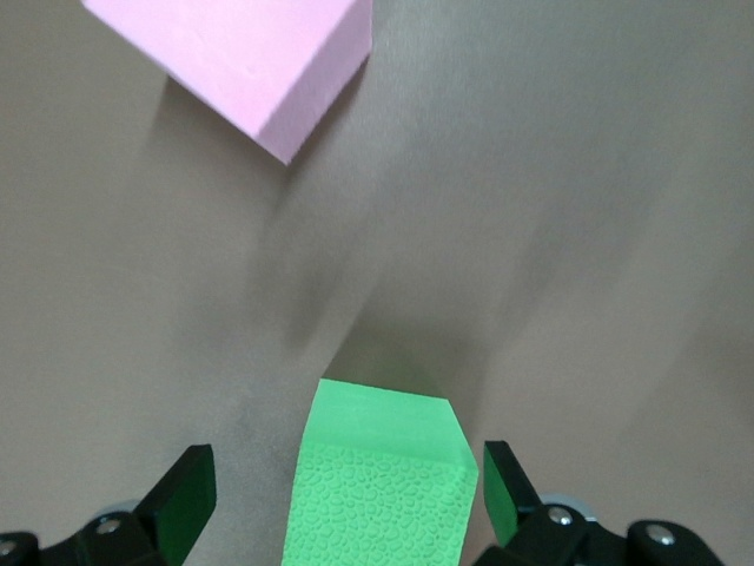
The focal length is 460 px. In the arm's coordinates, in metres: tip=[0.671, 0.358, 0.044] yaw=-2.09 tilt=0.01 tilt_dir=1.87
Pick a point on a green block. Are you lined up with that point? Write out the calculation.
Green block: pixel (377, 484)
Going straight down, the gripper lands at: (349, 451)
Error right in the image ≈ 0.011 m
Error up in the image ≈ -0.004 m
Image right, in the arm's axes = (cos(yaw), sin(yaw)) = (cos(-2.09), sin(-2.09)) = (-0.496, -0.868)
Image up, in the arm's axes = (-sin(yaw), cos(yaw)) = (0.868, -0.496)
Move = error right × image right + error up × image up = 0.011 × (-0.496, -0.868) + (-0.004) × (0.868, -0.496) = (-0.009, -0.008) m
New position = tip + move = (0.671, 0.358) + (-0.009, -0.008) = (0.662, 0.350) m
Distance to move = √((-0.009)² + (-0.008)²) = 0.012 m
Lined up (within 0.02 m)? 0.012 < 0.02, so yes
